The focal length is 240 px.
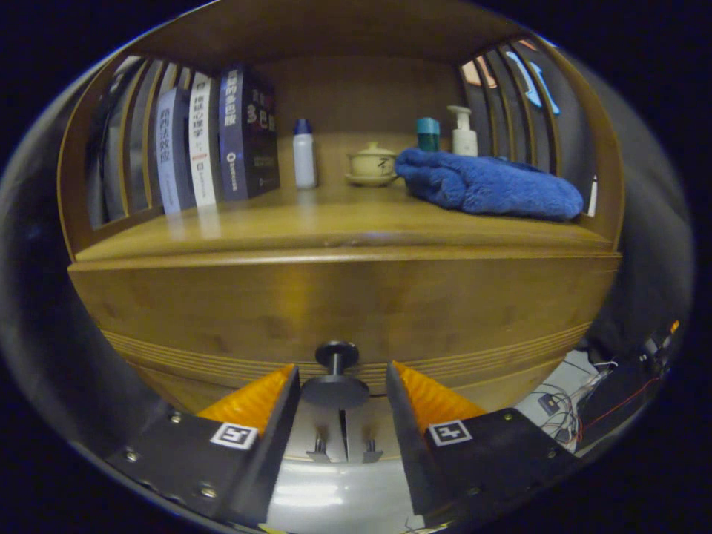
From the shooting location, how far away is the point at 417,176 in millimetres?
225

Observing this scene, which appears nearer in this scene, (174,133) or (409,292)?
(409,292)

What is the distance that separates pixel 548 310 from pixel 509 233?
9.1cm

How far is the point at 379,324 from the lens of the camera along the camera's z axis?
0.14m

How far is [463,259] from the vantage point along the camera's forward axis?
12.3cm

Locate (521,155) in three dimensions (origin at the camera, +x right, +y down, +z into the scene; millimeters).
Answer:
(246, -192, 259)

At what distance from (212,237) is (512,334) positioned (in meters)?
0.23

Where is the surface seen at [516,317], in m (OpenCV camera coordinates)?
(0.121, 0.042, 0.149)

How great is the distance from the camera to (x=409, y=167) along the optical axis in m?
0.26

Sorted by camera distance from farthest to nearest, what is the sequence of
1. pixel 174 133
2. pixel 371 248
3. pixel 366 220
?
pixel 174 133 → pixel 366 220 → pixel 371 248

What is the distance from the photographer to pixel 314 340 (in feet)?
0.45

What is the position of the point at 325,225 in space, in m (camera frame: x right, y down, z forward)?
(-0.018, -0.028, 0.139)

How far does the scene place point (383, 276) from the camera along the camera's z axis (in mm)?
124

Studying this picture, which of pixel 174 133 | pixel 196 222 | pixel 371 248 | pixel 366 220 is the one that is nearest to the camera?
pixel 371 248

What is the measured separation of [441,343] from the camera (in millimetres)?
150

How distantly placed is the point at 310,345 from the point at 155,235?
0.16m

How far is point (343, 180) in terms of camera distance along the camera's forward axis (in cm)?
43.6

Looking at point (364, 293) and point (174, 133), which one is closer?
point (364, 293)

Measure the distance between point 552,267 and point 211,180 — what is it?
393 millimetres

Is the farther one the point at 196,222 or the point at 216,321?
the point at 196,222

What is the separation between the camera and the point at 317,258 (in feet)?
0.39

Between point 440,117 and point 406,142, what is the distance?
0.344 feet

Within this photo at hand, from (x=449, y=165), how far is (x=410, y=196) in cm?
8.7
